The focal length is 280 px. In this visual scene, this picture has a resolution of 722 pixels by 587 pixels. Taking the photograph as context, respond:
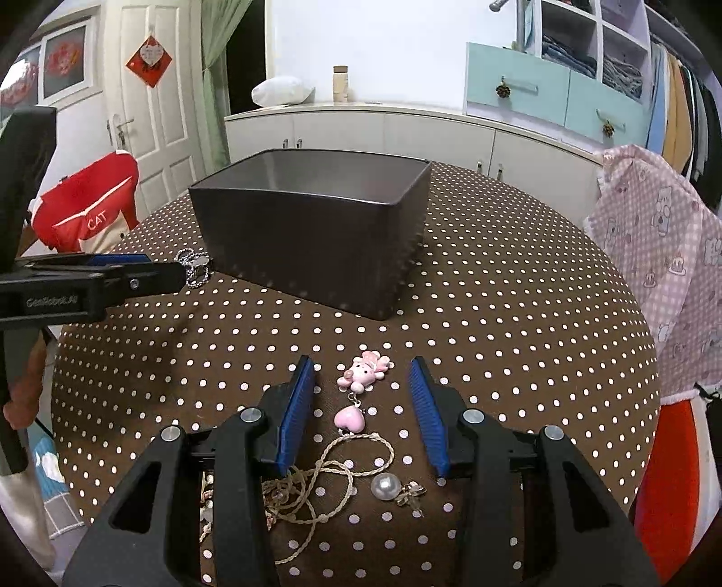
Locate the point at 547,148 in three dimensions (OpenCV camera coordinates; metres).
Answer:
(0.594, -0.463, 0.647)

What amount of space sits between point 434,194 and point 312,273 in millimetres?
213

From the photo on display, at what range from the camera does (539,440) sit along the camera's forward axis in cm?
6.0

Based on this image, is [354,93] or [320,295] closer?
[320,295]

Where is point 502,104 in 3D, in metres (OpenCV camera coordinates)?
(0.481, -0.644, 0.694)

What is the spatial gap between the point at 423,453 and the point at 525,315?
0.356ft

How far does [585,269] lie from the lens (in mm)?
189

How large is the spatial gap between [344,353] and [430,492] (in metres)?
0.077

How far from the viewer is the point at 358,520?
7.8cm

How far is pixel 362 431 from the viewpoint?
0.349 ft

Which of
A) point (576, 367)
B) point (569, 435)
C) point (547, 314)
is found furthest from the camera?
point (547, 314)

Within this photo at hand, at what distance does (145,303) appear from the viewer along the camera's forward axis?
0.531 ft

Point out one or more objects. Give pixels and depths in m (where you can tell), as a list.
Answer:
- round pearl bead [385, 488]: 0.082 m
- glossy pink piggy charm [364, 373]: 0.120 m
- beige braided cord [316, 479]
- pink heart [349, 418]: 0.104 m

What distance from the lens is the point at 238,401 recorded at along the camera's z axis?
0.375 ft

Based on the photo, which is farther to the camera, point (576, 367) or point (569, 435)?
point (576, 367)

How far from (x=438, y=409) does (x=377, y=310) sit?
0.247ft

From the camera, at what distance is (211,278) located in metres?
0.182

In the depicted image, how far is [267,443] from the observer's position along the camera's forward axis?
66 mm
